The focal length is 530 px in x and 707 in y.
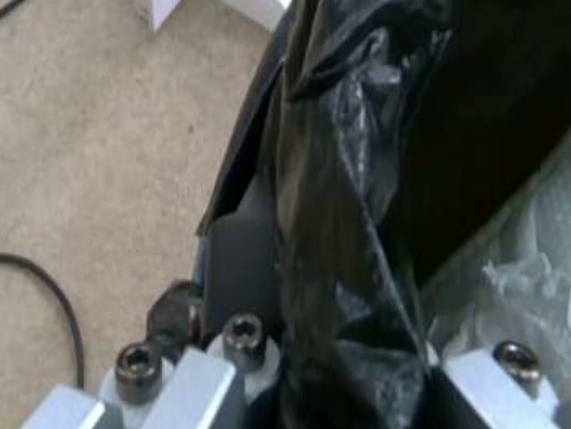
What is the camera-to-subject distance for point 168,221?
0.55m

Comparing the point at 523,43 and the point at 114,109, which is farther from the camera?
the point at 114,109

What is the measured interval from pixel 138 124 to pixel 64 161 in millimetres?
85

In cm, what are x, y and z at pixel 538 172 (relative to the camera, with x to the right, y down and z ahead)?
(10.2, -1.3, 22.8)

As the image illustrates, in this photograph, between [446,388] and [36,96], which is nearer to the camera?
[446,388]

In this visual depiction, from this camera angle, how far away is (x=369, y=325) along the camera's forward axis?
0.09m

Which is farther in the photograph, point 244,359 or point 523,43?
point 523,43

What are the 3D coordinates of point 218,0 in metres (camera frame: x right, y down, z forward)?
(-0.087, -0.204, 0.677)

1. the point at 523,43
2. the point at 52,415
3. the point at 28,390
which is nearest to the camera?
the point at 52,415

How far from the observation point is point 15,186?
537 millimetres

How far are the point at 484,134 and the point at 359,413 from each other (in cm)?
15.6

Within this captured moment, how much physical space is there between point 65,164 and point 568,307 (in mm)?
486

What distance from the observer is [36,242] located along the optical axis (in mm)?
517

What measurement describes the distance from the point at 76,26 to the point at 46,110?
99mm

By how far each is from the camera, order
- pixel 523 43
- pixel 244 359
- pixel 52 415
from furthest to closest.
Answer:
pixel 523 43
pixel 244 359
pixel 52 415

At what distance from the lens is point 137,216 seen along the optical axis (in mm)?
545

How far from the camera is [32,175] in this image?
1.785 feet

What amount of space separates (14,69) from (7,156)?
0.300ft

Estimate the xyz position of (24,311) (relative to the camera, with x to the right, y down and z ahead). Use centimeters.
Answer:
(-24.7, 6.9, 48.9)

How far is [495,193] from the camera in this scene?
23.5cm

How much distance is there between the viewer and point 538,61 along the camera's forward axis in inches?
7.93

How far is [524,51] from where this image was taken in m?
0.20

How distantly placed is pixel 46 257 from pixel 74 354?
3.29 inches
